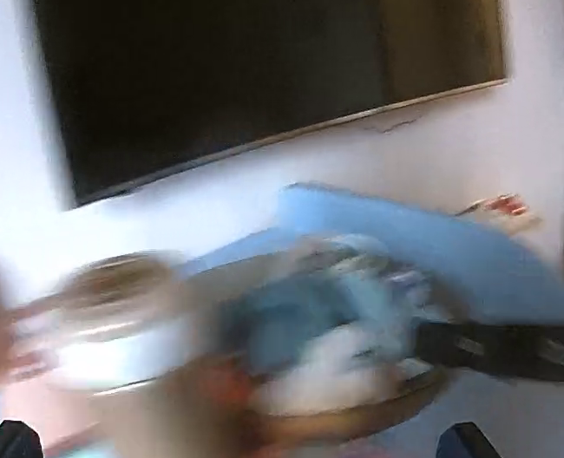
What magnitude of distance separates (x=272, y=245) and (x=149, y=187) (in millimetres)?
196

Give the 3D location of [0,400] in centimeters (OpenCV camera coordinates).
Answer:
(-18.1, 10.8, 29.7)

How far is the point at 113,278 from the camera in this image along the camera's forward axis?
0.752ft

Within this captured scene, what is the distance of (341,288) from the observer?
1.348 feet

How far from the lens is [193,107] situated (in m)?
0.569

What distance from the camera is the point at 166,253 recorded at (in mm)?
703

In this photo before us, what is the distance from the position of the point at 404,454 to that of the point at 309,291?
0.144m

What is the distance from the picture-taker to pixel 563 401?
0.392 meters

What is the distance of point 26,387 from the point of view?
304 mm

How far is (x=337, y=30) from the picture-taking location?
0.694 meters

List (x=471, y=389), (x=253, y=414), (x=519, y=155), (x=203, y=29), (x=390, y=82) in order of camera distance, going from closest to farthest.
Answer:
(x=253, y=414), (x=471, y=389), (x=203, y=29), (x=390, y=82), (x=519, y=155)

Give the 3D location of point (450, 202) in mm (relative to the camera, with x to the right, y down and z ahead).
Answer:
(383, -64, 1172)

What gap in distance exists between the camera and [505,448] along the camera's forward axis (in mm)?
355

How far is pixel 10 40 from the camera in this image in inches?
19.80

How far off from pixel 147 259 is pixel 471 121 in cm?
108.8

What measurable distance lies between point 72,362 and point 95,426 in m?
0.040

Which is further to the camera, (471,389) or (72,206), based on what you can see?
(72,206)

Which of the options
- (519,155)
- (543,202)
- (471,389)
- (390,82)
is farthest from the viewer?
(543,202)

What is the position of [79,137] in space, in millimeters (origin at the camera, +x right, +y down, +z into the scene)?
(-195, -92, 489)

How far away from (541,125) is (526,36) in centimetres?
29.8

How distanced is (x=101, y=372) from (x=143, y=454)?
51 millimetres

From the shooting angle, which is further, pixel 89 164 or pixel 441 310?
pixel 89 164

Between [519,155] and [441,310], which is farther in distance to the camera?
[519,155]
